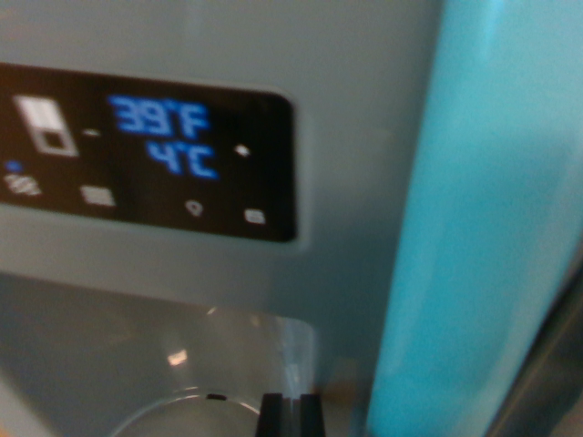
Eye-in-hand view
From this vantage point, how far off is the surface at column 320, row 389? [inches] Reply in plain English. From where the picture was taken, the surface at column 320, row 389 is about 6.0 inches away.
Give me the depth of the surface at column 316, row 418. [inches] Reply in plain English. In camera coordinates, the surface at column 316, row 418 has a depth of 5.1 inches.
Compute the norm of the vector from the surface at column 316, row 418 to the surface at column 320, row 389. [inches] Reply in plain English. Between the surface at column 316, row 418 and the surface at column 320, row 389, the distance is 0.9 inches.
